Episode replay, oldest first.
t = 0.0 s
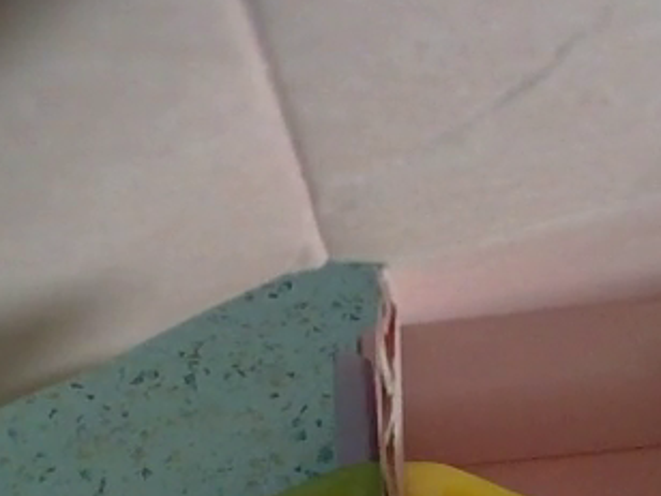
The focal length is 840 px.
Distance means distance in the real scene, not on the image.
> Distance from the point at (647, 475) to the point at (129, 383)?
114 mm
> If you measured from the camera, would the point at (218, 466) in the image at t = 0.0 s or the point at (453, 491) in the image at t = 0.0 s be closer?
the point at (453, 491) in the image at t = 0.0 s
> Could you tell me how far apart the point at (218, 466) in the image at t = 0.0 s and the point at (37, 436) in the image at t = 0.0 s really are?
41 mm
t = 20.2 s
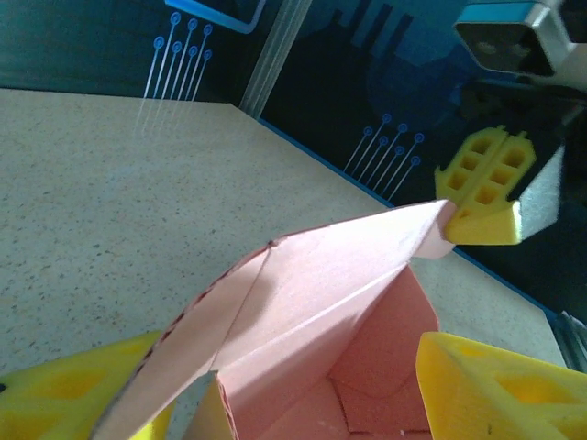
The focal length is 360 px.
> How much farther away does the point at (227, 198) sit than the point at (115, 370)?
344 mm
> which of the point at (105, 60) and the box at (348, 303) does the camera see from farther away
the point at (105, 60)
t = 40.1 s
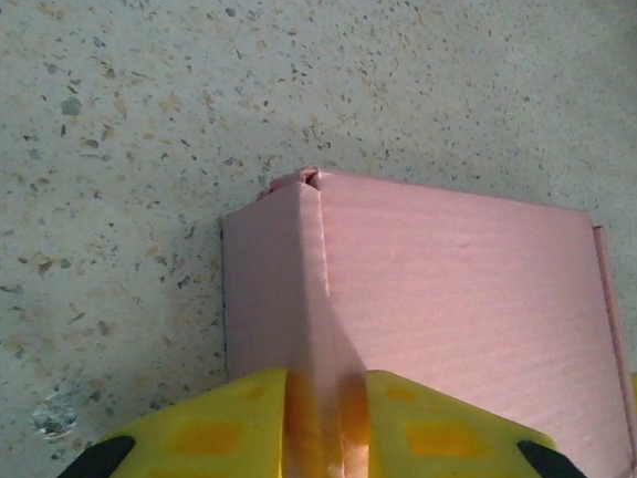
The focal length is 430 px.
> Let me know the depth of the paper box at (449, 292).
115 mm
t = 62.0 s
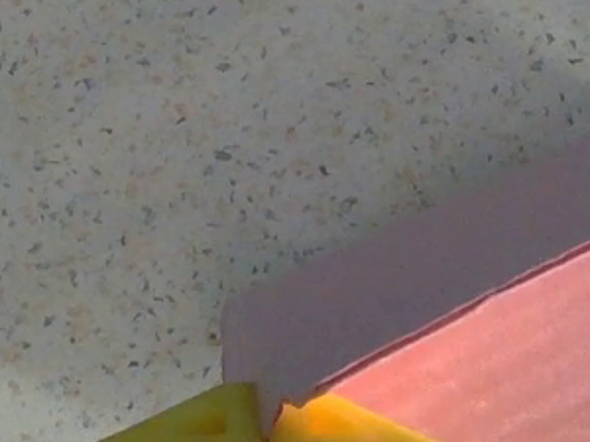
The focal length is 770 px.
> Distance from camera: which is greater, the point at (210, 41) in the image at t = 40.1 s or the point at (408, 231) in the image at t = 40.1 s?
the point at (210, 41) in the image at t = 40.1 s
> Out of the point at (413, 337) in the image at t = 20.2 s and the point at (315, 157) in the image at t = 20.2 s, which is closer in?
the point at (413, 337) in the image at t = 20.2 s
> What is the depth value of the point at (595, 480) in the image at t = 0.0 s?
167 mm
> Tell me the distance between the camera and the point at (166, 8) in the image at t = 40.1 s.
125 mm
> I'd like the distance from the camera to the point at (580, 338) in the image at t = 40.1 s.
154 mm
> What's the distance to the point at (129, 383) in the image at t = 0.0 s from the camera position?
195 mm
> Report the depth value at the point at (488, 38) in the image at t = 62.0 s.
229 mm
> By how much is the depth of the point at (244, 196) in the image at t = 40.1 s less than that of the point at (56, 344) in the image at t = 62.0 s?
84 mm
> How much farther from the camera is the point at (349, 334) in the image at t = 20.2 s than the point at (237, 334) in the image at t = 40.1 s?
89 mm
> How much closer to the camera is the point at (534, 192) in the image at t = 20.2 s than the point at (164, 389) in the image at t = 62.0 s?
36 mm
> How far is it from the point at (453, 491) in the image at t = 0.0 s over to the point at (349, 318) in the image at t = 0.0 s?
120 mm
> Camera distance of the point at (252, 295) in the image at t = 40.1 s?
105 mm
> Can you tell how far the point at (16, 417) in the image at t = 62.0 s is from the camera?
212 mm
